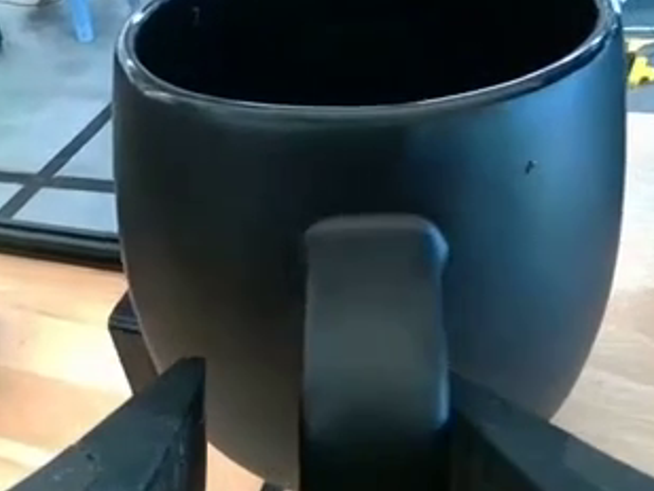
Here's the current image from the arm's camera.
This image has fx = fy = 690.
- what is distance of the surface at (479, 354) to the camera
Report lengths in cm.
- ~11.7 centimetres
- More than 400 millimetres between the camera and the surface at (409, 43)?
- No
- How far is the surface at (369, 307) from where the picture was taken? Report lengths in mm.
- ~90 millimetres
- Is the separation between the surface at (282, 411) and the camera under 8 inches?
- Yes
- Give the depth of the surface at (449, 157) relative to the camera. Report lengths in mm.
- ~101 millimetres
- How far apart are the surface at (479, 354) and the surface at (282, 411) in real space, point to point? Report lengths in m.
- ~0.034 metres
